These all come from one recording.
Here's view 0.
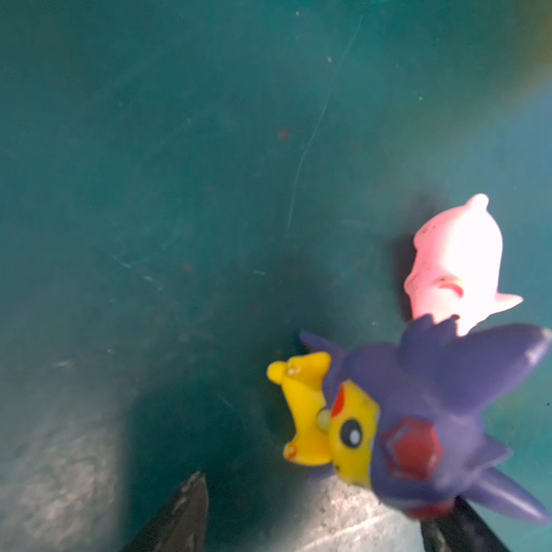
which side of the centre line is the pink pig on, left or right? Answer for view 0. Right
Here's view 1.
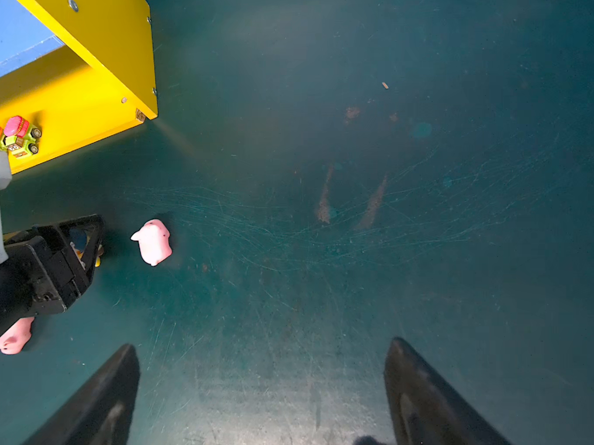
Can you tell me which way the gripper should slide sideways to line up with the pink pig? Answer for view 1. Left
